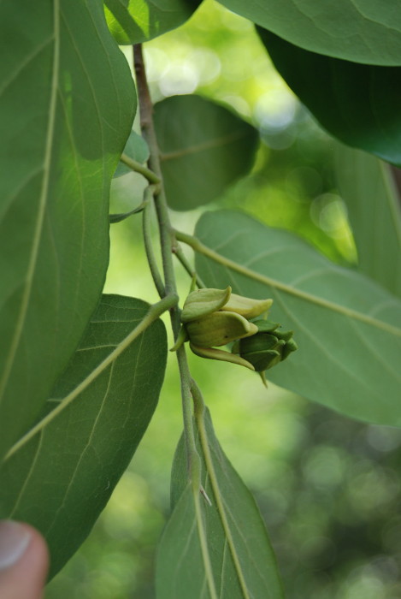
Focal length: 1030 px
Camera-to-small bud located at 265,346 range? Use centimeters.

32.3 centimeters

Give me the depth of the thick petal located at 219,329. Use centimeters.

31.4 centimeters

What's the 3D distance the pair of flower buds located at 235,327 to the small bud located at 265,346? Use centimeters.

1.6 centimeters

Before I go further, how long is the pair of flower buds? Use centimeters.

3.7 centimeters

